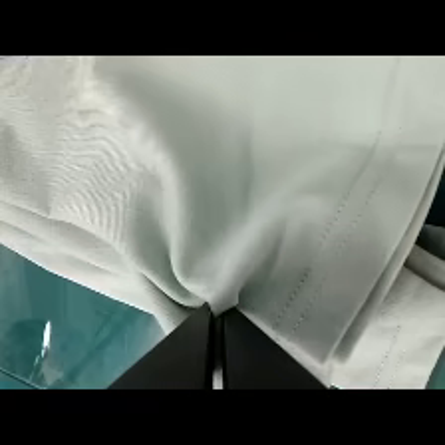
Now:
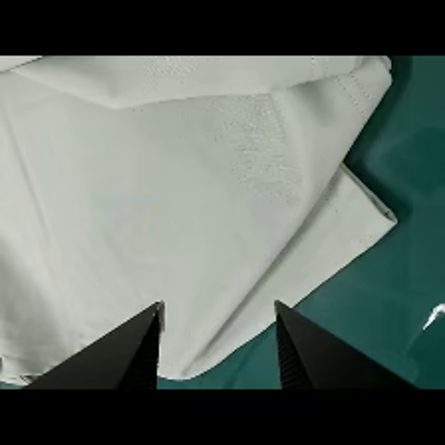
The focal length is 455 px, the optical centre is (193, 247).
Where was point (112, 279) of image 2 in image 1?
[94, 239]
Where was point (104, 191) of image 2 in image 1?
[109, 125]
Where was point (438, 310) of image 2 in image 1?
out of view
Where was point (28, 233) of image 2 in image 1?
out of view
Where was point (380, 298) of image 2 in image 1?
out of view
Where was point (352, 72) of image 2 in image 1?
out of view
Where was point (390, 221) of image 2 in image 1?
out of view
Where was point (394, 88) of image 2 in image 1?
out of view
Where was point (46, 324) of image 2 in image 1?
out of view
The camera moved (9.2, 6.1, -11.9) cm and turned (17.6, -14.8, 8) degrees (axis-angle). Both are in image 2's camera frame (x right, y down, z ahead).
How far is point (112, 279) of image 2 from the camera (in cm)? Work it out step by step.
In image 1: (94, 239)
Lens distortion: small
Corrected for the turn = (94, 239) rotated by (-17.6, 14.8, -8) degrees = (222, 388)
Disparity in x = 222 - 112 = 110 px
Pixels from centre = 222 - 193 = 29 px
Depth = (focal length * move right - pixels from centre * move ahead) / disparity = (455 * 9.2 - 29 * (-11.9)) / 110 = (4186 - (-345.1)) / 110 = 4531.1 / 110 = 41.2 cm
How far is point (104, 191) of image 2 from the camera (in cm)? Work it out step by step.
In image 1: (109, 125)
Lens distortion: small
Corrected for the turn = (109, 125) rotated by (-17.6, 14.8, -8) degrees = (223, 273)
Disparity in x = 223 - 104 = 119 px
Pixels from centre = 223 - 193 = 30 px
Depth = (focal length * move right - pixels from centre * move ahead) / disparity = (455 * 9.2 - 30 * (-11.9)) / 119 = (4186 - (-357)) / 119 = 4543 / 119 = 38.2 cm
